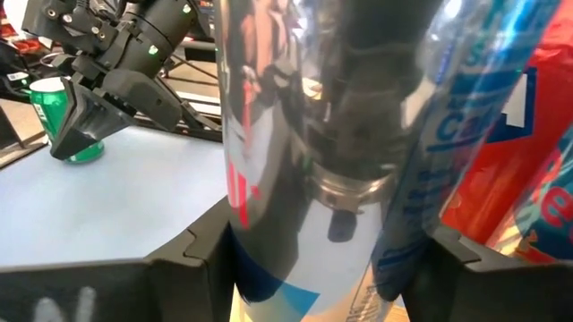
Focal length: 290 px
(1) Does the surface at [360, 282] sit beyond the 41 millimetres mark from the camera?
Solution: yes
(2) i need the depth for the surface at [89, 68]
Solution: 281 millimetres
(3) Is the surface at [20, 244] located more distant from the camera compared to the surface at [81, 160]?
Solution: no
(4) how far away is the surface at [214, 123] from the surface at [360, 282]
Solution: 522 millimetres
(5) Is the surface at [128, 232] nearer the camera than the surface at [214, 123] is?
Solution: yes
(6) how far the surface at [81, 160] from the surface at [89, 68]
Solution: 238 millimetres
